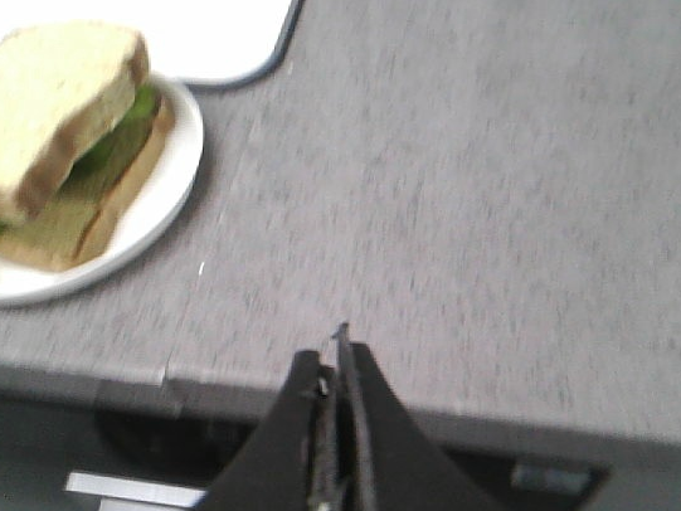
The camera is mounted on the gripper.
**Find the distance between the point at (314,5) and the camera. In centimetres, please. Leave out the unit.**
47.7

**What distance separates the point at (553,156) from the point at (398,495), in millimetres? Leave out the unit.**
333

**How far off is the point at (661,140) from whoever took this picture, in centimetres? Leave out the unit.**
37.4

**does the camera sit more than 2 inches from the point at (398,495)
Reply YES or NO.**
YES.

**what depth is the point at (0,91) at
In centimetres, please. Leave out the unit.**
32.3

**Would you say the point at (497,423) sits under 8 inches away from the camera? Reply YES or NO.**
NO.

